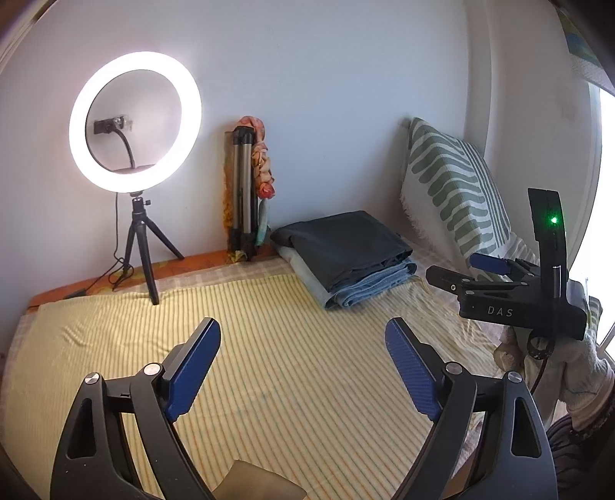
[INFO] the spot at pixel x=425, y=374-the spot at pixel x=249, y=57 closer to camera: the spot at pixel x=425, y=374
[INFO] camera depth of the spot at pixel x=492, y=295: 5.3 inches
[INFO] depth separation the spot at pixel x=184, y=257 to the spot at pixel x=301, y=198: 4.2 inches
